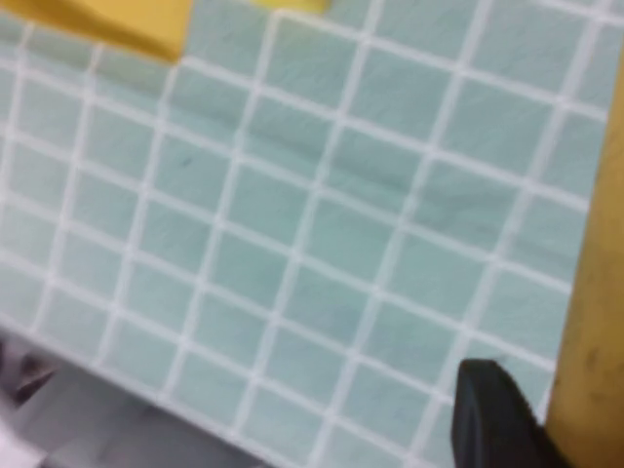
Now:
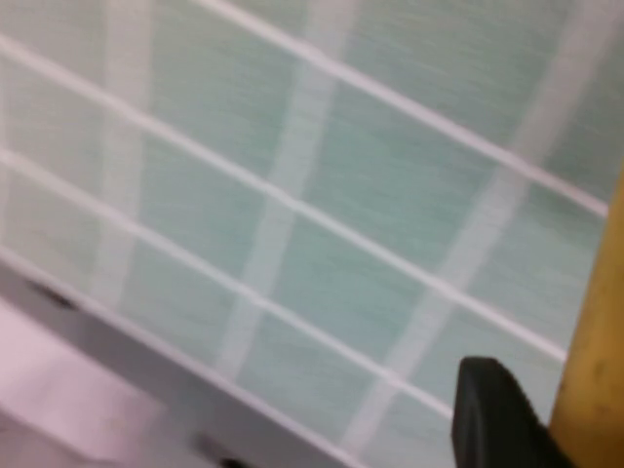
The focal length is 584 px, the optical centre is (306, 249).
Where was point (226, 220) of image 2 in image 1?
[102, 269]
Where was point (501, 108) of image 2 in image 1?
[202, 199]
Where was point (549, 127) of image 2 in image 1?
[219, 204]
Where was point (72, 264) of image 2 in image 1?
[22, 313]
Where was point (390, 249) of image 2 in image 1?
[175, 269]
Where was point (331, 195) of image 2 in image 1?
[147, 247]
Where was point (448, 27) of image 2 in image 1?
[178, 171]
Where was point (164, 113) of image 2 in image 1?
[73, 219]
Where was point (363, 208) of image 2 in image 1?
[160, 250]
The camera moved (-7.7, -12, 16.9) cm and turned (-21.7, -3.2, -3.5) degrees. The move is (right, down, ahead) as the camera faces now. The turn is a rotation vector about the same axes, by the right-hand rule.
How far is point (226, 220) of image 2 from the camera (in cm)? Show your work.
Match in image 1: (102, 269)
Lens distortion: small
Corrected for the turn = (102, 269) rotated by (21.7, 3.2, 3.5) degrees = (132, 29)
Disparity in y = 29 - 220 = -191 px
Pixels from centre = 29 - 249 = -220 px
Depth = (focal length * move down - pixels from centre * move ahead) / disparity = (584 * (-12) - (-220) * 16.9) / (-191) = (-7008 - (-3718)) / (-191) = -3290 / (-191) = 17.2 cm
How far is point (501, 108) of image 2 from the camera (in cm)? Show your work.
Match in image 1: (202, 199)
Lens distortion: small
Corrected for the turn = (202, 199) rotated by (21.7, 3.2, 3.5) degrees = (237, -48)
Disparity in x = 237 - 501 = -264 px
Pixels from centre = 237 - 306 = -69 px
Depth = (focal length * move right - pixels from centre * move ahead) / disparity = (584 * (-7.7) - (-69) * 16.9) / (-264) = (-4496.8 - (-1166.1)) / (-264) = -3330.7 / (-264) = 12.6 cm
